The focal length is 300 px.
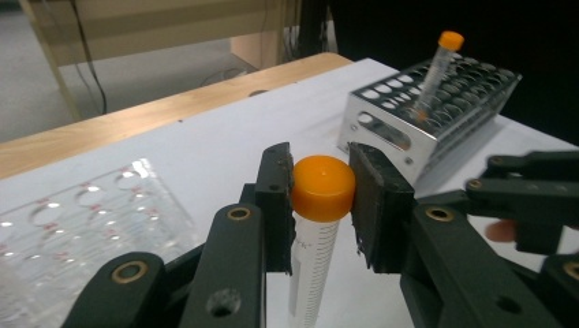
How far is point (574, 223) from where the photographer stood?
0.441 feet

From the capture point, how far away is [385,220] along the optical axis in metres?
0.077

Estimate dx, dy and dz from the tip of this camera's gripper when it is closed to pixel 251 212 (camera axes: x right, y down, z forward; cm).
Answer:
(-1.9, 1.0, -4.0)

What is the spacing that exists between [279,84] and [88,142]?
0.304 meters

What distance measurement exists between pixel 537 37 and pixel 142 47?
147.6 centimetres

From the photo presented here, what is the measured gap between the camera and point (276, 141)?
0.363 metres

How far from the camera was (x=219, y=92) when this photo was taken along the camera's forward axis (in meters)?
0.486

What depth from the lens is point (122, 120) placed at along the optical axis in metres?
0.405

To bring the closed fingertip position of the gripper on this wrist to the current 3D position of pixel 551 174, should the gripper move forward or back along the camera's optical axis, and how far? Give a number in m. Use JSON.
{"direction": "forward", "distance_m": 0.036}

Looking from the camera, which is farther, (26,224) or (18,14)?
(18,14)

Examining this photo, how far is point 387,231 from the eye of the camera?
7.8 centimetres

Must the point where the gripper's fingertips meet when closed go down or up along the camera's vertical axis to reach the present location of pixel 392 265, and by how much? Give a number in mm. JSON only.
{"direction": "down", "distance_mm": 26}

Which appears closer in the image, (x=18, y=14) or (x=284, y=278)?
(x=284, y=278)

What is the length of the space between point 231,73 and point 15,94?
121.9 centimetres

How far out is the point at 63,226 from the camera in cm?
17.2

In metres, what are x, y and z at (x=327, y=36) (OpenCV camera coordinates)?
(0.194, -0.654, 1.511)

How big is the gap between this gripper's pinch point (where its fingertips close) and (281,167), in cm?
2.4

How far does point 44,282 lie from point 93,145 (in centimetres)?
26.1

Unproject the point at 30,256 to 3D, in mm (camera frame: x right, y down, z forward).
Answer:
(-137, 49, 156)

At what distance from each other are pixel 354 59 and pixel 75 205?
143.4cm

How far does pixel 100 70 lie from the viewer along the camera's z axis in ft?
6.340

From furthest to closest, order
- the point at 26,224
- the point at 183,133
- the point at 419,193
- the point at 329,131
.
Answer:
the point at 329,131
the point at 183,133
the point at 419,193
the point at 26,224

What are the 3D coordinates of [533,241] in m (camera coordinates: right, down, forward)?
(0.123, 0.039, 0.148)

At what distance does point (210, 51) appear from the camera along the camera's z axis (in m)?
2.301

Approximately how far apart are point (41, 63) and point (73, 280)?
2461mm

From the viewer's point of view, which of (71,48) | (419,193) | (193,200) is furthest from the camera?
(71,48)

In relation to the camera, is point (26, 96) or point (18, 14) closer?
point (26, 96)
